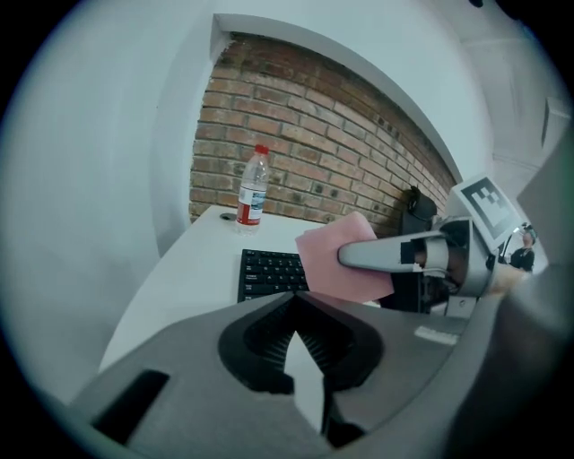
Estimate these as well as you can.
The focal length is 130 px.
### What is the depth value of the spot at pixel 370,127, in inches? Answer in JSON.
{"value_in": 18.8}

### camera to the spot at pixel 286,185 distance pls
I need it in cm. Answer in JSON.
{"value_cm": 52.0}

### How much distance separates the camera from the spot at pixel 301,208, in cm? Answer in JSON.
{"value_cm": 57.6}

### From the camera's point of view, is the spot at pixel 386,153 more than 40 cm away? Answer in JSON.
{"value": true}

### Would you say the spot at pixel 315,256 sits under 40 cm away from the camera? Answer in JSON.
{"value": true}

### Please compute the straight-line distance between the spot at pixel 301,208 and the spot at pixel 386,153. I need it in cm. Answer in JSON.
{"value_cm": 52.1}

